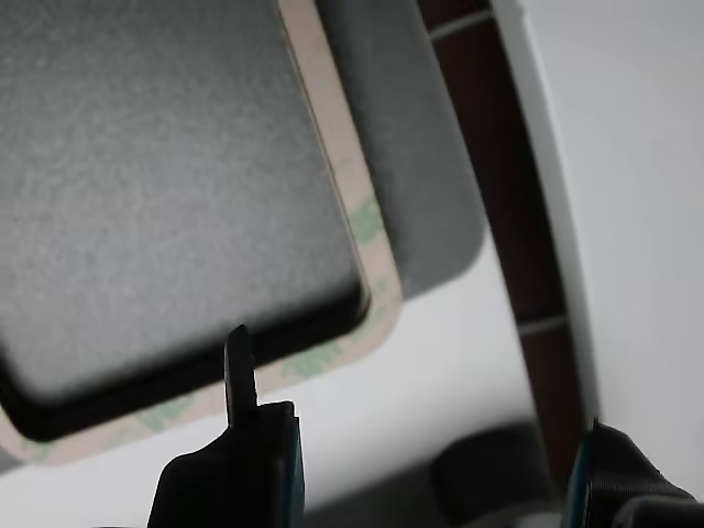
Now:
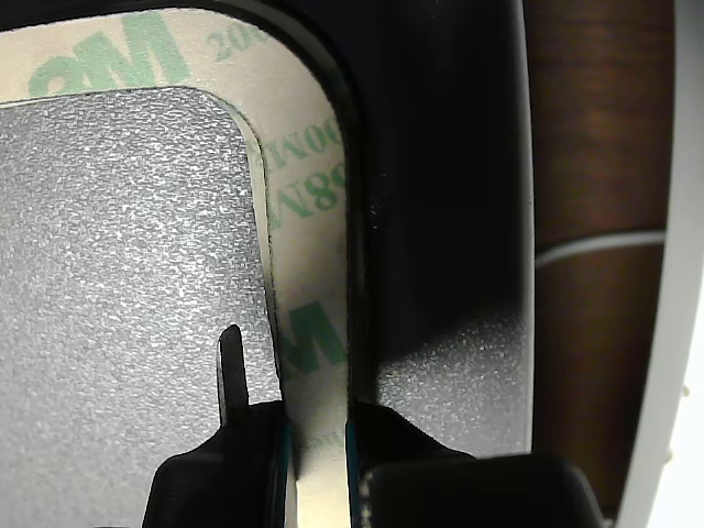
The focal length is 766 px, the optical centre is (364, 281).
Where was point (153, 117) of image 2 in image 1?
out of view
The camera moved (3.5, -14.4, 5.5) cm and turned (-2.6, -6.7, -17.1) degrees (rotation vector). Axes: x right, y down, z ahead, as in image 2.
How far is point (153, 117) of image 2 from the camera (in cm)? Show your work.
Match in image 1: out of view, so can't triangulate
Estimated depth ≈ 11.3 cm
